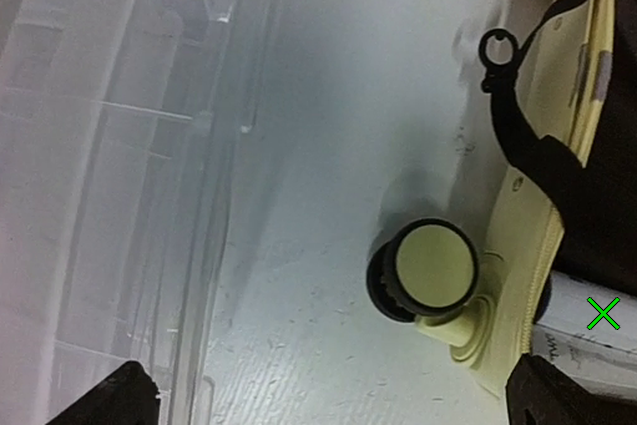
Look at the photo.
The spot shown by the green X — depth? The camera is 241 millimeters from the spot shown by the green X.
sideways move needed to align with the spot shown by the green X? About 183 millimeters to the right.
